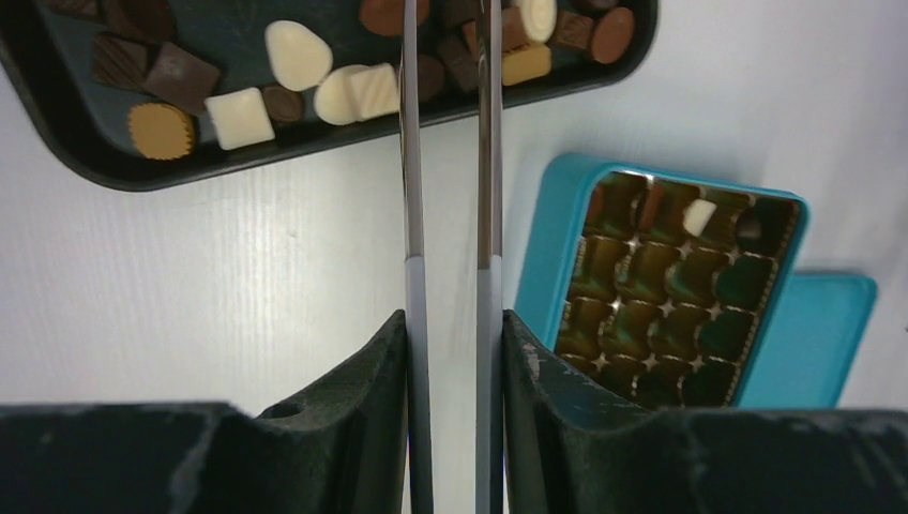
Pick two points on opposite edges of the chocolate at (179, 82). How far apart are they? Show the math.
Physical span ≈ 2.6 cm
Opposite edges: (170, 102), (194, 55)
Apparent span = √((194 − 170)² + (102 − 55)²) = 53 px
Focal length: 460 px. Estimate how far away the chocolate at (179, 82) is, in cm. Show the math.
Distance from the camera = focal length × physical span / apparent span = 460 × 2.6 / 53 = 22.6 cm
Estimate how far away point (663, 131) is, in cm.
33.4
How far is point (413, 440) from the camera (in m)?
0.120
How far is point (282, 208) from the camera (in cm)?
28.0
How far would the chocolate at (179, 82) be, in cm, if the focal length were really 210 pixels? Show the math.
Distance from the camera = focal length × physical span / apparent span = 210 × 2.6 / 53 = 10.3 cm
